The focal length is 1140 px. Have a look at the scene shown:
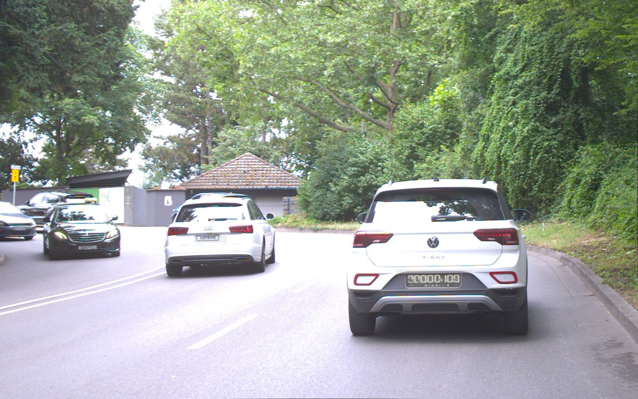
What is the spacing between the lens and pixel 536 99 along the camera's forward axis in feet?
98.5

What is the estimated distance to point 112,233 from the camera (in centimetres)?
3021

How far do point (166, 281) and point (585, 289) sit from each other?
8020mm

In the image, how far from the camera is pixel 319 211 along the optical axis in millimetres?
46270

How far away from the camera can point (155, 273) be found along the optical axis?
22.7m

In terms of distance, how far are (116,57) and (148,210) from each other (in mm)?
32042

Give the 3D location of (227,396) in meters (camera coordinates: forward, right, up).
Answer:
(8.27, -0.65, -1.45)

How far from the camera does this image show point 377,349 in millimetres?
10574

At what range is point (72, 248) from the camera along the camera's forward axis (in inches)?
1180

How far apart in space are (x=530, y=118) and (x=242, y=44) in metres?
21.2

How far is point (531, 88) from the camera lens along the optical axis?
30208 mm

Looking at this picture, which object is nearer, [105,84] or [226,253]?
[226,253]

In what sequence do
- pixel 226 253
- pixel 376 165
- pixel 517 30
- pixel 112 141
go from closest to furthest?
1. pixel 226 253
2. pixel 517 30
3. pixel 376 165
4. pixel 112 141

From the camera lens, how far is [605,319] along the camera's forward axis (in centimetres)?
1249

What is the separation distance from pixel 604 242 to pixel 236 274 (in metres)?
7.25

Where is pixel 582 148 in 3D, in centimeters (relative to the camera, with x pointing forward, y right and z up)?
(2930, 684, 119)

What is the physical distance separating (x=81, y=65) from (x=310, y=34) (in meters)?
12.2

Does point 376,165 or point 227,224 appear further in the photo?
point 376,165

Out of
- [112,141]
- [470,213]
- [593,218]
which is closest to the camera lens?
[470,213]

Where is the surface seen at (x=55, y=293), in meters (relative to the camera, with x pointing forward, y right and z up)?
(18.22, -4.18, -1.56)

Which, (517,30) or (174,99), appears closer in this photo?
(517,30)

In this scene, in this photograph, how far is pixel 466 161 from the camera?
3488cm

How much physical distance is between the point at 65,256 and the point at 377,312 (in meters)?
21.5
